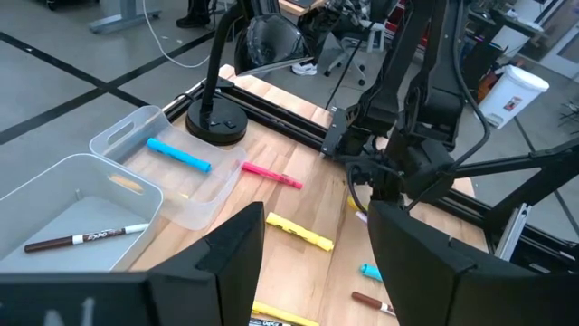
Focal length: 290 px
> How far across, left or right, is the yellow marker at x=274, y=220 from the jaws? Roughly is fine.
4 cm to the left
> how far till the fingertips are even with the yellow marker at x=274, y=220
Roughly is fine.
33 cm
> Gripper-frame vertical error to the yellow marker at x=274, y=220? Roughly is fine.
20 cm down
